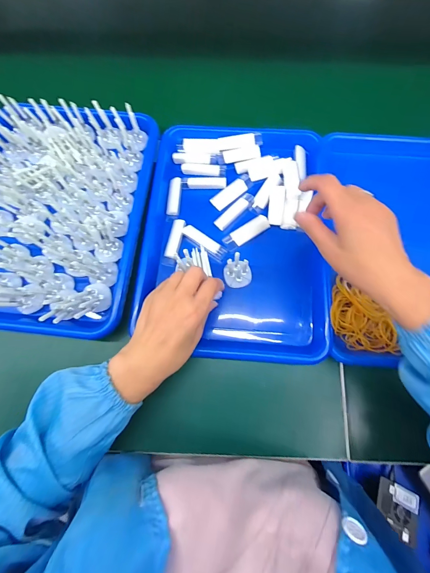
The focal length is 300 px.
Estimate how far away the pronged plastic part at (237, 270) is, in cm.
38.5
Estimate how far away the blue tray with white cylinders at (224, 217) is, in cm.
41.1
